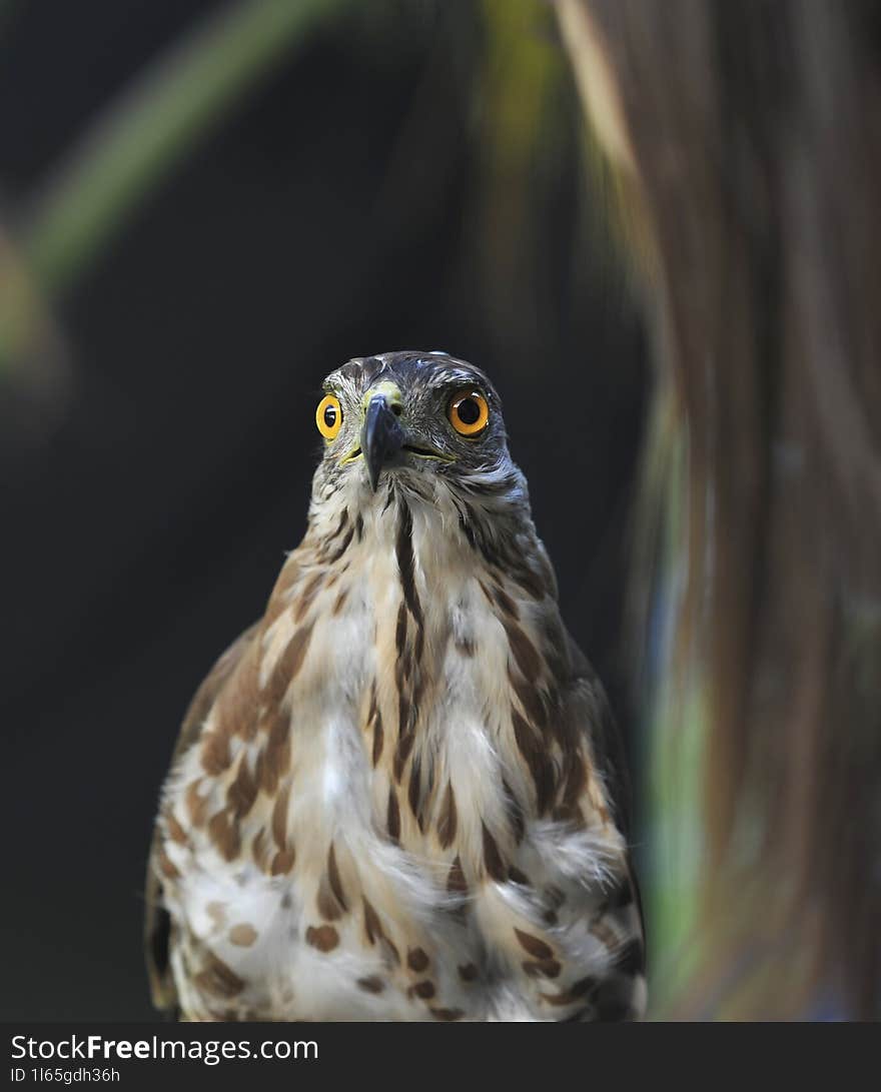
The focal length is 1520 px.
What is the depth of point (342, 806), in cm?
38.4
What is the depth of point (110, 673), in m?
0.463
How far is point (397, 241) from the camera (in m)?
0.451
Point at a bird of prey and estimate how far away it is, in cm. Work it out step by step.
Pixel: (397, 751)
Edge pixels: (381, 1018), (435, 351)
Span in pixels = sqrt((435 - 381)**2 + (1018 - 351)**2) = 669 px
Real span ~ 17.0 cm
Distance = focal length * real span / span in pixels = 1520 * 17.0 / 669 = 38.6 cm
